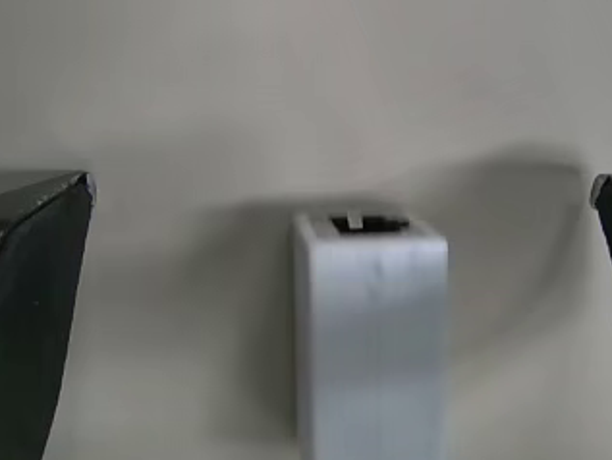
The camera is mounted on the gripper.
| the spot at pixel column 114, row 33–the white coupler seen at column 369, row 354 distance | 5.2 centimetres |
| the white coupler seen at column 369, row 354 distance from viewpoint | 9.1 centimetres |
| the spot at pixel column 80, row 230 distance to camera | 9.3 centimetres |
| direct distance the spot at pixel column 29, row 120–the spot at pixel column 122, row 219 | 1.8 centimetres |
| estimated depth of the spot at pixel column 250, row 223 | 10.5 centimetres |
